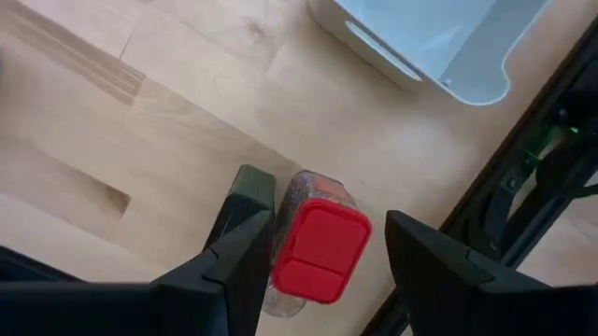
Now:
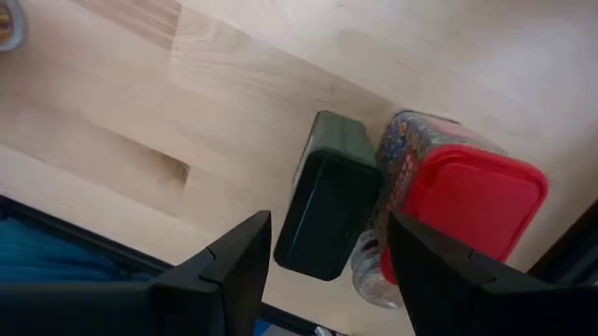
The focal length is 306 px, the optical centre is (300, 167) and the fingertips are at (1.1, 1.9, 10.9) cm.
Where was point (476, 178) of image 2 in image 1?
[330, 220]
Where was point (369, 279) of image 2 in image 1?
[268, 293]
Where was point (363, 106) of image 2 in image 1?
[275, 164]
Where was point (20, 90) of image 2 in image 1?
out of view
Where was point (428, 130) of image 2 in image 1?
[310, 186]
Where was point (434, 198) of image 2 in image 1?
[305, 231]
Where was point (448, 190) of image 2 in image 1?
[314, 227]
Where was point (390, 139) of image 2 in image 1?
[292, 190]
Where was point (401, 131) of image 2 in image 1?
[298, 185]
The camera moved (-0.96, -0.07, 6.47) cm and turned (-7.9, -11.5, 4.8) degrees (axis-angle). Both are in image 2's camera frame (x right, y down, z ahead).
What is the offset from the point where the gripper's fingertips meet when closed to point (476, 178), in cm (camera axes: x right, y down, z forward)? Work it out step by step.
In image 1: (330, 220)
Lens distortion: small
Without the rotation = (330, 220) rotated by (7.9, 11.5, -4.8) degrees = (396, 173)
Disparity in x = 396 - 476 = -80 px
Pixels from centre = 396 - 300 = 96 px
Depth = (focal length · move right - pixels from centre · move ahead) / disparity = (306 · (-0.96) - 96 · 6.47) / (-80) = (-293.76 - 621.12) / (-80) = -914.88 / (-80) = 11.4 cm
Right of the camera = (x - centre x) · depth / focal length = (476 - 300) · 11.4 / 306 = 6.6 cm
Down from the camera = (y - centre y) · depth / focal length = (178 - 167) · 11.4 / 306 = 0.4 cm
From the fingertips = (right, down, depth) - fingertips = (6.6, 0.4, 11.4) - (1.1, 1.9, 10.9) = (5.5, -1.5, 0.5) cm
Between the fingers? no
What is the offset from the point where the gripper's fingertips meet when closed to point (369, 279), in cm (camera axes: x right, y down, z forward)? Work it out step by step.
In image 1: (268, 293)
Lens distortion: small
Without the rotation = (268, 293) rotated by (7.9, 11.5, -4.8) degrees = (338, 246)
Disparity in y = 246 - 279 = -33 px
Pixels from centre = 246 - 167 = 79 px
Depth = (focal length · move down - pixels from centre · move ahead) / disparity = (306 · (-0.07) - 79 · 6.47) / (-33) = (-21.42 - 511.13) / (-33) = -532.55 / (-33) = 16.1 cm
Right of the camera = (x - centre x) · depth / focal length = (369 - 300) · 16.1 / 306 = 3.6 cm
Down from the camera = (y - centre y) · depth / focal length = (279 - 167) · 16.1 / 306 = 5.9 cm
From the fingertips = (right, down, depth) - fingertips = (3.6, 5.9, 16.1) - (1.1, 1.9, 10.9) = (2.5, 4.0, 5.2) cm
Between the fingers? no
